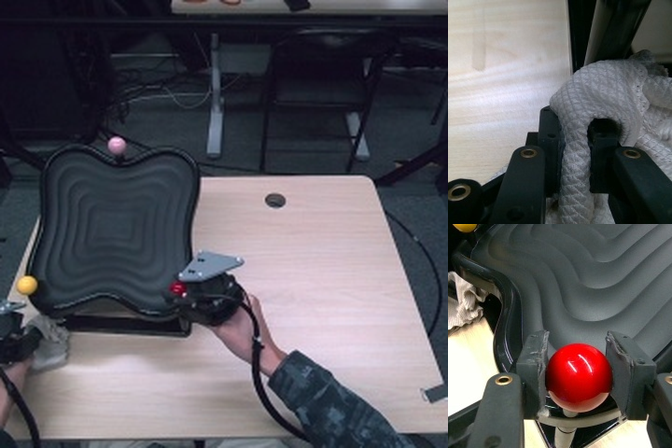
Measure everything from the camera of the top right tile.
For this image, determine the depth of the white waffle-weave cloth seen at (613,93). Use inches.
3.1 in
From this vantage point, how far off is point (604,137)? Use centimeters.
7.5 cm
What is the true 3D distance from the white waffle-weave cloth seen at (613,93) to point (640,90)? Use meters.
0.016 m
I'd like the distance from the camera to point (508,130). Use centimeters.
12.7 cm
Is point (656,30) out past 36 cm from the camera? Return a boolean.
false
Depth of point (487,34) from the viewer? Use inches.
6.1 in
